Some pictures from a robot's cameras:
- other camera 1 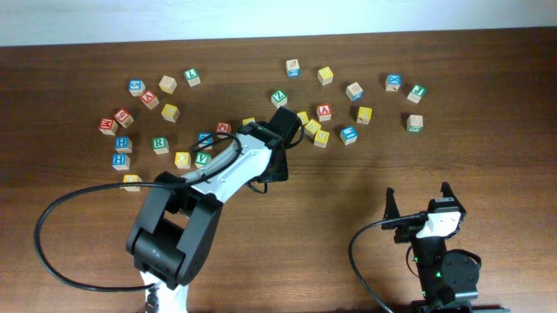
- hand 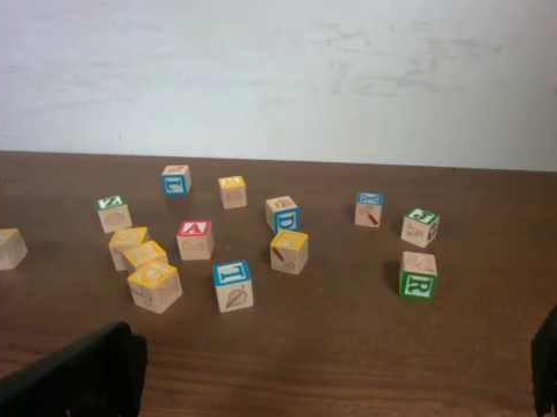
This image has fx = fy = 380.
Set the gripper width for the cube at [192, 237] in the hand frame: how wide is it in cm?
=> ~3.5 centimeters
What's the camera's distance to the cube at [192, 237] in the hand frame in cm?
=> ~38.3 centimeters
